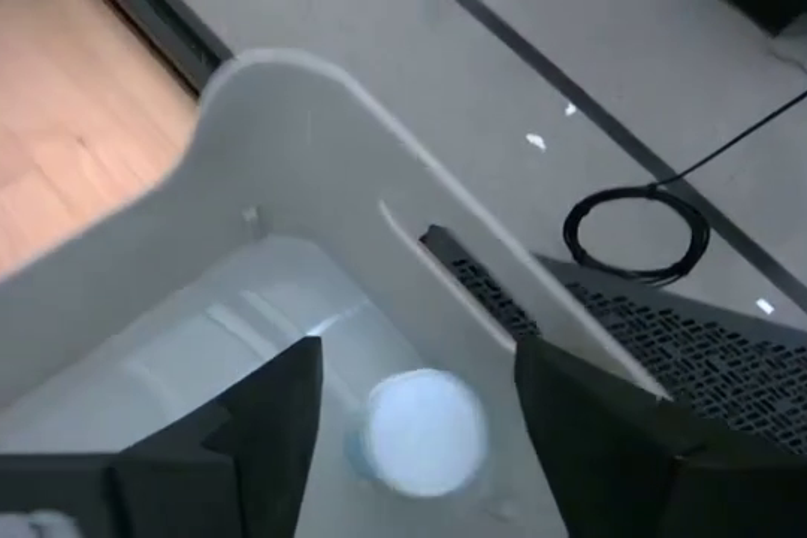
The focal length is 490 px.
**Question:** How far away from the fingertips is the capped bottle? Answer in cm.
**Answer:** 1.7

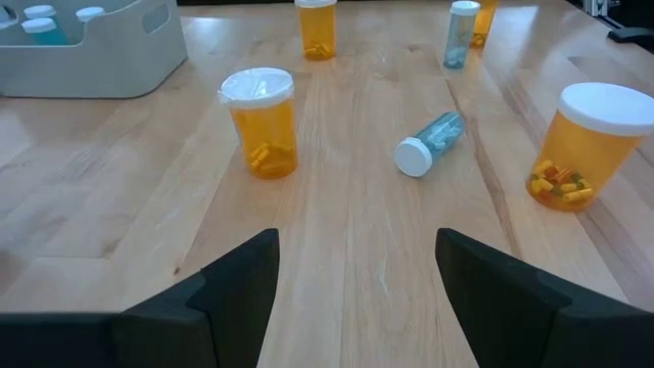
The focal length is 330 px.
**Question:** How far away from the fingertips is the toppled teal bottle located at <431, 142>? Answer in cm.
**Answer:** 14.6

